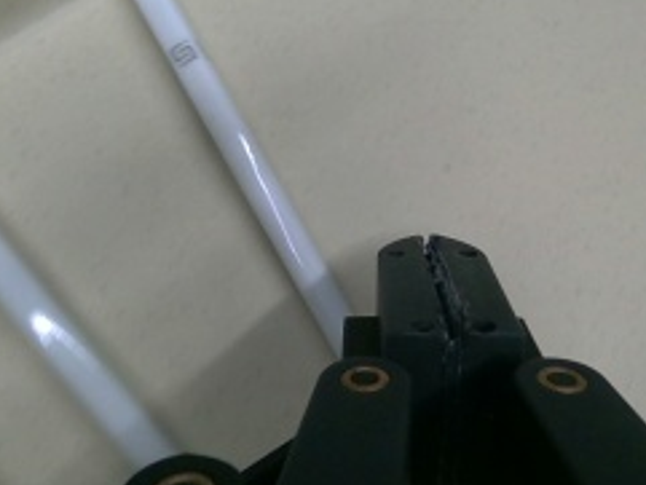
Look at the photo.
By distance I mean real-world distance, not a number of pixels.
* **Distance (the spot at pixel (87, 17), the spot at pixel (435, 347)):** 11.0 cm
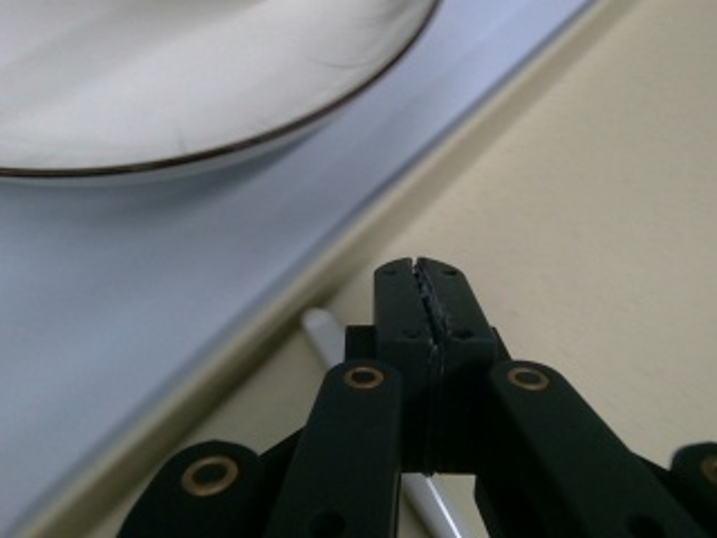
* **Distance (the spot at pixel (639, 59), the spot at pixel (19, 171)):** 18.8 cm
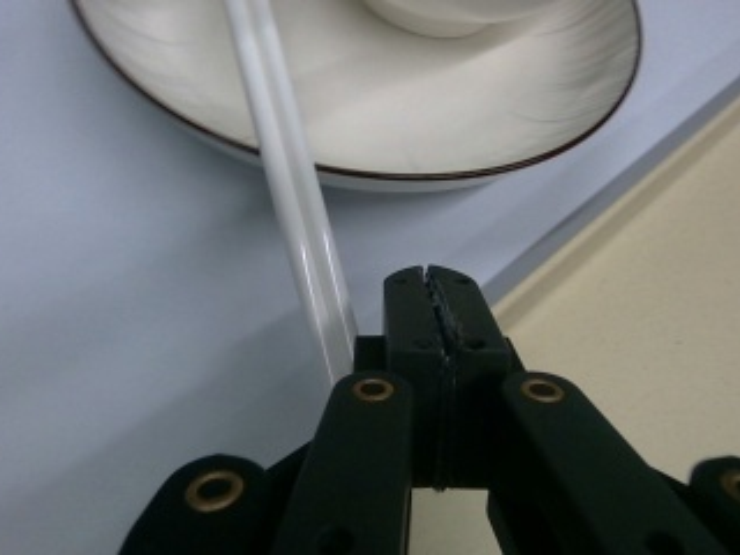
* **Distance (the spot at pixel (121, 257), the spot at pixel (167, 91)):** 4.9 cm
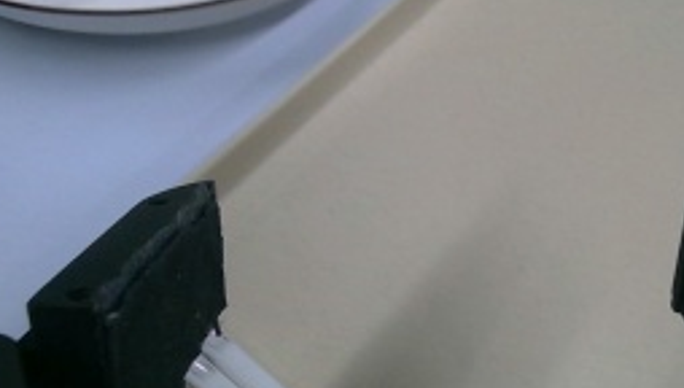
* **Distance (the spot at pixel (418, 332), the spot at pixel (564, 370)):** 4.2 cm
